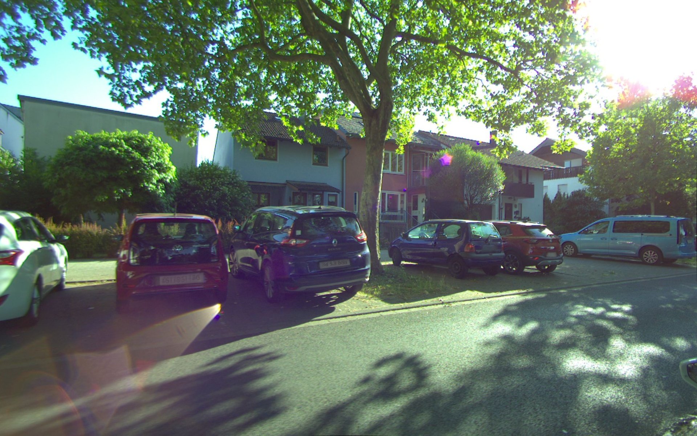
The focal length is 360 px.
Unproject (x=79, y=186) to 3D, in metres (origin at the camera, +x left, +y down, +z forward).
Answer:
(9.72, -1.18, 12.80)

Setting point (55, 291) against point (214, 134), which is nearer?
point (55, 291)

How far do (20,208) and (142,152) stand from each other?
16.1 feet

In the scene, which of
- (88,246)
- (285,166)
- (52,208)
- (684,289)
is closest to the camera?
(684,289)

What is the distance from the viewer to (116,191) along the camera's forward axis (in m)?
13.7

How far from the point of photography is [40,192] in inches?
557

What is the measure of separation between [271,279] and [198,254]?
4.05 ft

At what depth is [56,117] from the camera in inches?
633

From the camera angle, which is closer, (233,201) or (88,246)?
(88,246)

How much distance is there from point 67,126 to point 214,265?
15819 mm

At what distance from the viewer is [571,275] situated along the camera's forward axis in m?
9.96

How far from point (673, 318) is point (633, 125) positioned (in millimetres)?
13804

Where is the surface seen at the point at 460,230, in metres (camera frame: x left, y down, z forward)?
(-2.76, 0.23, 9.02)

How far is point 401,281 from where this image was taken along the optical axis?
310 inches

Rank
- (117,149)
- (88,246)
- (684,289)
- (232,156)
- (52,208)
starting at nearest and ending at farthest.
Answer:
(684,289), (88,246), (117,149), (52,208), (232,156)

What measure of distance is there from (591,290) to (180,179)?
1639 cm

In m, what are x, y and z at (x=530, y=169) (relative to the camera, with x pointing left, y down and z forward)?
(-15.25, -4.17, 30.29)

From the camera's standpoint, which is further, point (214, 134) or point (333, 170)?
point (214, 134)

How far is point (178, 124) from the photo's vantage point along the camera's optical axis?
10.8 meters

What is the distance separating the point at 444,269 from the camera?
10.3 meters

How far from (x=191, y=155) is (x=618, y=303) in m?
19.2

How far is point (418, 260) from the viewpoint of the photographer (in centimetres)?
1018

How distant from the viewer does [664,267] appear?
12.2m
